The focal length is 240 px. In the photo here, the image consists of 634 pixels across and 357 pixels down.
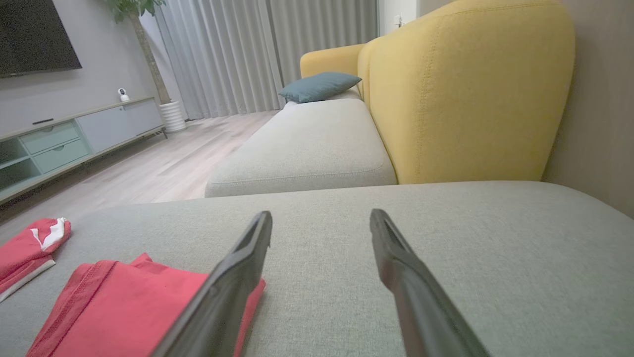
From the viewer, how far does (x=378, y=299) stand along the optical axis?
0.25 metres

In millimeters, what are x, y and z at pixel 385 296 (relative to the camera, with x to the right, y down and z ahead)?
(69, 101, 249)

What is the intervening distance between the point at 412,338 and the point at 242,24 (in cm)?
411.9

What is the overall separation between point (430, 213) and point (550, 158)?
1.294 feet

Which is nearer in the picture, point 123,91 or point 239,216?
point 239,216

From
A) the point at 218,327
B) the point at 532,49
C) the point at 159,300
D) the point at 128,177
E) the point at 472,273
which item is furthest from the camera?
the point at 128,177

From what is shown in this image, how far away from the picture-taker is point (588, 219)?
319 mm

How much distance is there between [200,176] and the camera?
5.583 ft

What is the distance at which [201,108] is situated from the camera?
3.87 meters

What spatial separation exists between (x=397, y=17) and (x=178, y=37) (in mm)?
3103

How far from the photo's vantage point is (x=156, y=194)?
1.52 m

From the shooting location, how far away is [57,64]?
6.667 feet

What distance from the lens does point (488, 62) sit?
0.43 meters

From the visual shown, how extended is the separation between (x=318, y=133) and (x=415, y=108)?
0.41m

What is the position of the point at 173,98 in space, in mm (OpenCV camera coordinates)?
(-2141, -1483, 3573)

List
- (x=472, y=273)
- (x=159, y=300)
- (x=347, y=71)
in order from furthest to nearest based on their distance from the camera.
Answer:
(x=347, y=71), (x=472, y=273), (x=159, y=300)

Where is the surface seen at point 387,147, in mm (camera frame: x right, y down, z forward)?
(232, -169, 804)

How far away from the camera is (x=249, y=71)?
3.54m

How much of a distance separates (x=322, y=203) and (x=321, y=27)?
3.59m

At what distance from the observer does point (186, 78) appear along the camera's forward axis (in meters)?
3.67

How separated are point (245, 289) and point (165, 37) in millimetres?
4604

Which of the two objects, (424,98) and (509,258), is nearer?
(509,258)
